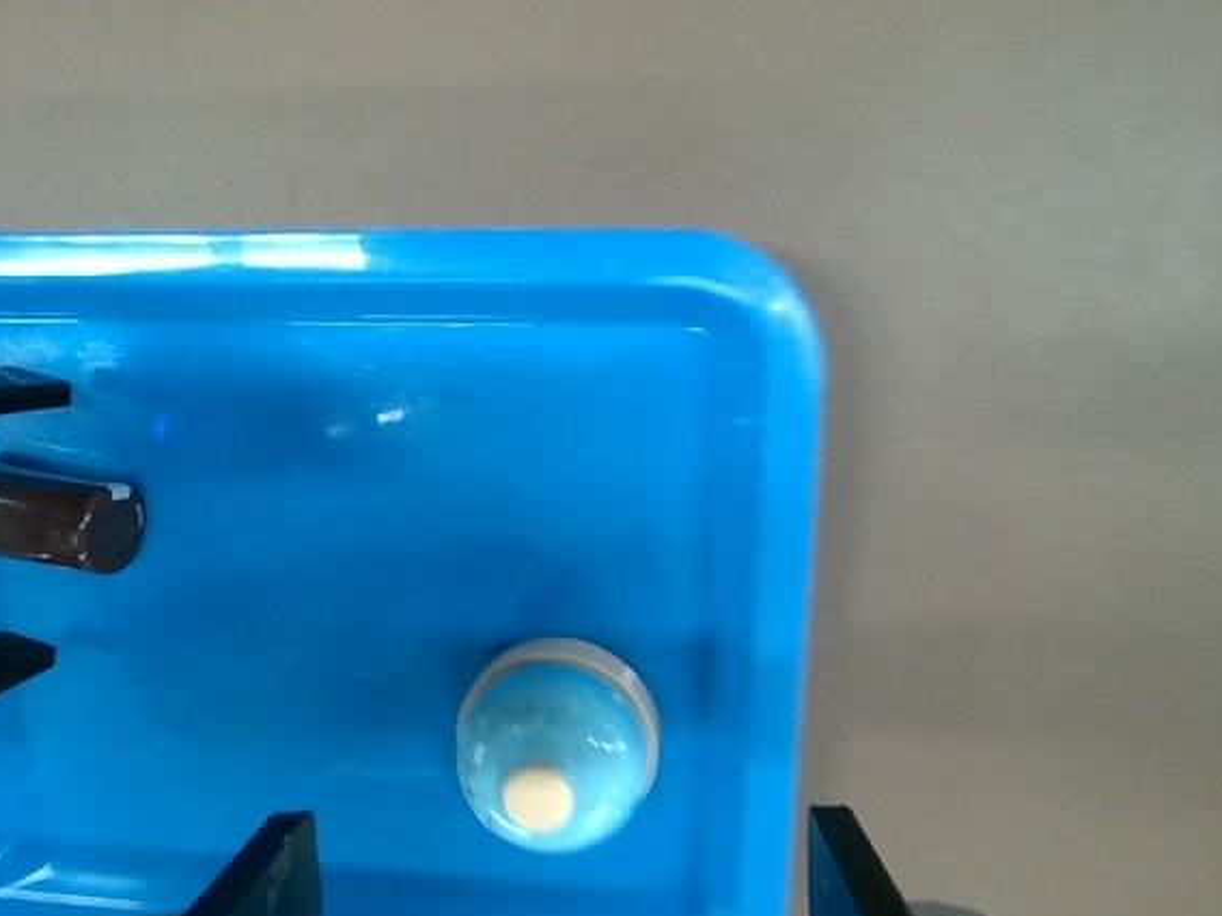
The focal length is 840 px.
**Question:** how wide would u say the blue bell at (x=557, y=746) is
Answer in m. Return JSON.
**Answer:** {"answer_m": 0.062}

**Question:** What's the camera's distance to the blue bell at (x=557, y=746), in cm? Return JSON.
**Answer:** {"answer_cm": 23.7}

